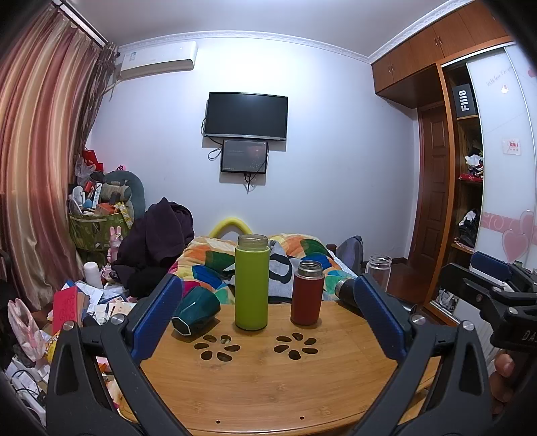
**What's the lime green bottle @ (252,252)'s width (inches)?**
2.4 in

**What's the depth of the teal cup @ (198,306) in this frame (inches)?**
13.0 in

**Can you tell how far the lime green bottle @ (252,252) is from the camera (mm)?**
340 mm

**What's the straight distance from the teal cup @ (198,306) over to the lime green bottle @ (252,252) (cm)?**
14.3 cm

